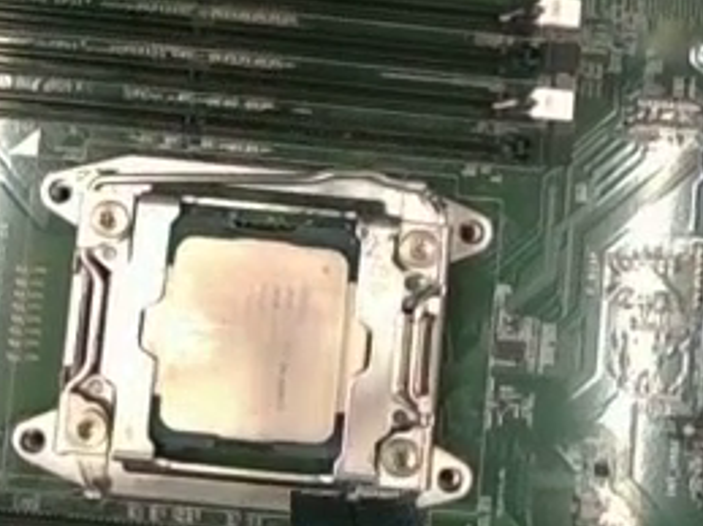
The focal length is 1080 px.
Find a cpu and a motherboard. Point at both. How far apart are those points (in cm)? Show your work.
Cpu: at (261, 329), depth ≈ 23.9 cm
Motherboard: at (644, 283), depth ≈ 25.1 cm
Offset across the image ≈ 9.0 cm
Depth offset = 25.1 - 23.9 = 1.2 cm
Distance = √(offset across the image² + depth offset²) = √(9.0² + 1.2²) = 9.1 cm
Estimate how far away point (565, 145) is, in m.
0.24
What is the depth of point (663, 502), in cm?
24.7
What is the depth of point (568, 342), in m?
0.25
